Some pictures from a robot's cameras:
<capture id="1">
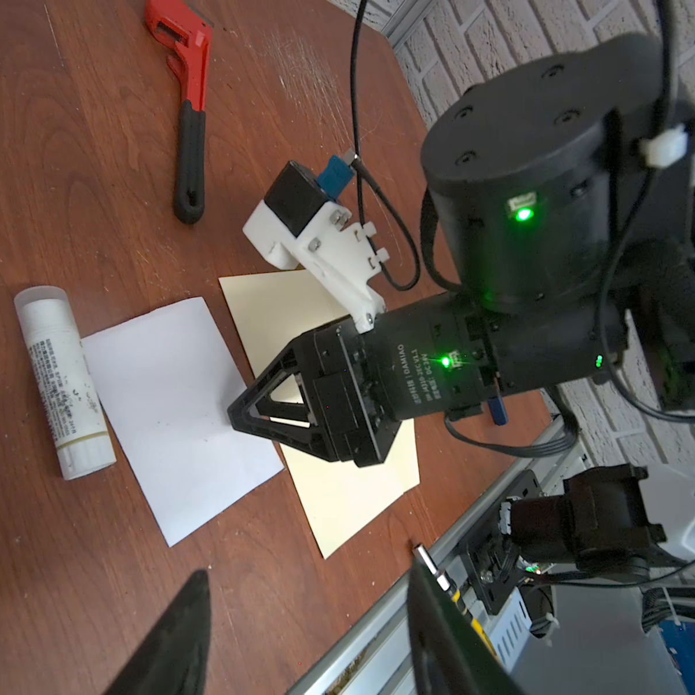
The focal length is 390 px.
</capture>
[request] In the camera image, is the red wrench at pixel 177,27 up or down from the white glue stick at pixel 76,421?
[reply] Up
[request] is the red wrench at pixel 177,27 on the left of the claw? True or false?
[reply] True
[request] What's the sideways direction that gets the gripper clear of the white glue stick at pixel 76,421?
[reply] Right
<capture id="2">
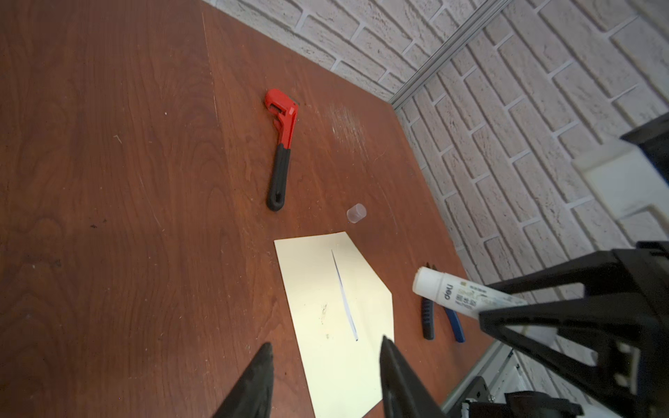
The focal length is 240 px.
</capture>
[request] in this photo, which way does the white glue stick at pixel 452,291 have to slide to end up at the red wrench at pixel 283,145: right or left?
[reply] Left
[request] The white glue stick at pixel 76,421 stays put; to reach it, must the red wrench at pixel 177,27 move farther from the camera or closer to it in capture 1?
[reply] Closer
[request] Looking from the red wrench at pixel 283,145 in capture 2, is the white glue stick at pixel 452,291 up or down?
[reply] Down
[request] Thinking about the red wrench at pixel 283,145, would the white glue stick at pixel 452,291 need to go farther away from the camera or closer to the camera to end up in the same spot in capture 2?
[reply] Farther
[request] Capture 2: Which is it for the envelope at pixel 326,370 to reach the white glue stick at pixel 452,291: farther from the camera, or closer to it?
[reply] Closer
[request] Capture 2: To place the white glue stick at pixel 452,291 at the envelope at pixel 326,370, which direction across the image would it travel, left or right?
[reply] Left
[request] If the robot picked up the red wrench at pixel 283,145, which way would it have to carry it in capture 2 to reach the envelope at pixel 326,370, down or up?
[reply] Down
